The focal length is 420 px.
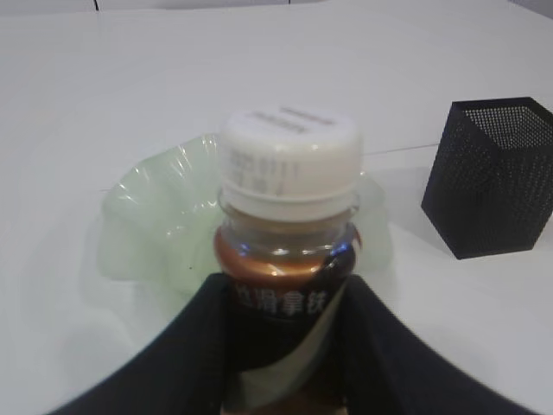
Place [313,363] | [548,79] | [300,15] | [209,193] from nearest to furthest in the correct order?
1. [313,363]
2. [209,193]
3. [548,79]
4. [300,15]

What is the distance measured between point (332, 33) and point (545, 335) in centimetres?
64.4

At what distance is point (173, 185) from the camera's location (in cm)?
36.9

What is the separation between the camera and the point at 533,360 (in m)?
0.284

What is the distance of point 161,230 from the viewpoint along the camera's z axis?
35.2 cm

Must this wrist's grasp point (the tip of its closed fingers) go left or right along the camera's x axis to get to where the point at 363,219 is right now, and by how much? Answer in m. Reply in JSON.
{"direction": "right", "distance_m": 0.066}

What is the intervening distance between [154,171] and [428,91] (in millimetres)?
426

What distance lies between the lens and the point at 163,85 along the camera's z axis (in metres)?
0.608

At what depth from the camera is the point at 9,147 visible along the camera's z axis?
47.3 centimetres

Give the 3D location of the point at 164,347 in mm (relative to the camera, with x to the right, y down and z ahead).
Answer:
(-21, 29, 81)

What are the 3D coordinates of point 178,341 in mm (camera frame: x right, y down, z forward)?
(-19, 29, 84)

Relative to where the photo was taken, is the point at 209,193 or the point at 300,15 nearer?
the point at 209,193

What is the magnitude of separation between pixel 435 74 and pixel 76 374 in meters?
0.609

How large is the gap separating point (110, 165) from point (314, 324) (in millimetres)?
406

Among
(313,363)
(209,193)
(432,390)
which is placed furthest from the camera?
(209,193)

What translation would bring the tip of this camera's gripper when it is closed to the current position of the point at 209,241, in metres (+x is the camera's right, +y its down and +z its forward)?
(-0.060, 0.009, 0.241)

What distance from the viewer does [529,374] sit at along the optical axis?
276 millimetres

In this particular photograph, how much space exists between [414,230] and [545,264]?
0.105 meters

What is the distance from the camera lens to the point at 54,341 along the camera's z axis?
0.290 m

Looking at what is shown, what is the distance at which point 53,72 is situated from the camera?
634 millimetres

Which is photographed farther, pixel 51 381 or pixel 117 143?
pixel 117 143

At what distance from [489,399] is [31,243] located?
38.1 centimetres

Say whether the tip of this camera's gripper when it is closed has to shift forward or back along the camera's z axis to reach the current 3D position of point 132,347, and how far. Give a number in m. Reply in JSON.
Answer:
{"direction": "forward", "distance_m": 0.167}

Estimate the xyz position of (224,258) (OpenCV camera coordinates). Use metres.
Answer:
(-0.012, 0.015, 0.096)

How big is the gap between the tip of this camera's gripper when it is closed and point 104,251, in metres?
0.209

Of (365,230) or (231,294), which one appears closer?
(231,294)

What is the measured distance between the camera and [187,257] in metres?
0.347
